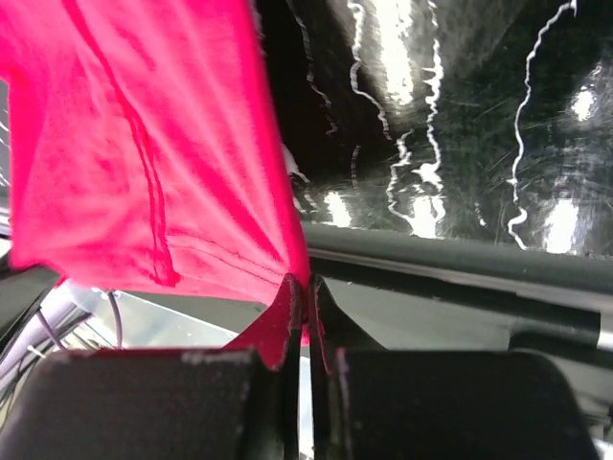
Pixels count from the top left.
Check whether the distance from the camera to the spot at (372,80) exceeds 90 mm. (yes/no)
yes
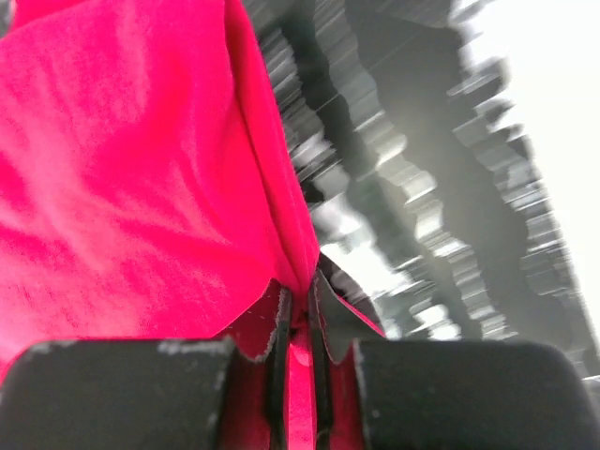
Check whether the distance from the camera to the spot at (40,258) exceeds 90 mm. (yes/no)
yes
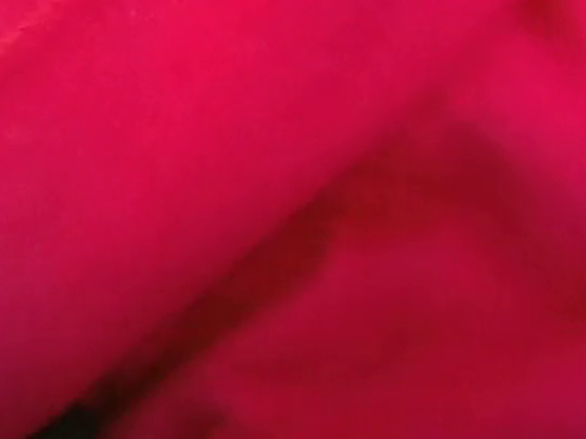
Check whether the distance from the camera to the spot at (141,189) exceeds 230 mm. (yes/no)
no
